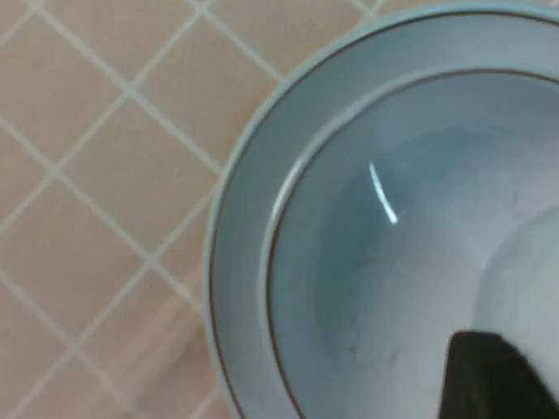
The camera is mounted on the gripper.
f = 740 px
> Tell me how far into the scene the spot at pixel 369,350 sits, measured from the camera. Give it in inches.
9.6 inches
> Tell me how far into the scene the spot at pixel 102,325 sits, measured from the camera. Give it in inches.
10.1 inches
> Tell me how far into the scene the spot at pixel 76,196 sits, measured from the camera. Give it in inches.
10.3 inches
> Tell me how far into the scene the spot at pixel 502,186 sits, measured from the camera. Give it in inches.
9.9 inches
